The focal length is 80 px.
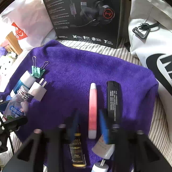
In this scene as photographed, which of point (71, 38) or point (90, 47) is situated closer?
point (90, 47)

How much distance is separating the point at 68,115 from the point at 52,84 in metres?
0.07

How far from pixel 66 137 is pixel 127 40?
0.935 ft

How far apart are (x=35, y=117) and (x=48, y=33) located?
27.4cm

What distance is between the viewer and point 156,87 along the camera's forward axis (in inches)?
3.69

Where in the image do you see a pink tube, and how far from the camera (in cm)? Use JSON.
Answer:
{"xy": [92, 110], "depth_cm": 11.4}

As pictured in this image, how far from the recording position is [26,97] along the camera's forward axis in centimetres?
10.3

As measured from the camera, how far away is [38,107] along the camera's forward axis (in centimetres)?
14.4

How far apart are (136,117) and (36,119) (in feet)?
0.60

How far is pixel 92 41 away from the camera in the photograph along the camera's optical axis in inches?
8.35

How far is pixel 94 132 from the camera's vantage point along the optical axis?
0.10m

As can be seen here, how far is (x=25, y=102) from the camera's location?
104 mm

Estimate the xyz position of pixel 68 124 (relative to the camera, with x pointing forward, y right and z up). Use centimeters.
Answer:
(8.2, -2.0, -4.2)

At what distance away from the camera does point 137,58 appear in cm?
17.1

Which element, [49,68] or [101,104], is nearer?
[101,104]

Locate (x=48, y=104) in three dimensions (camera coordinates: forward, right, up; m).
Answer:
(0.145, -0.074, -0.035)

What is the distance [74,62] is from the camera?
0.560 feet

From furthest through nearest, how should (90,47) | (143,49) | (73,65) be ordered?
(90,47) > (73,65) > (143,49)
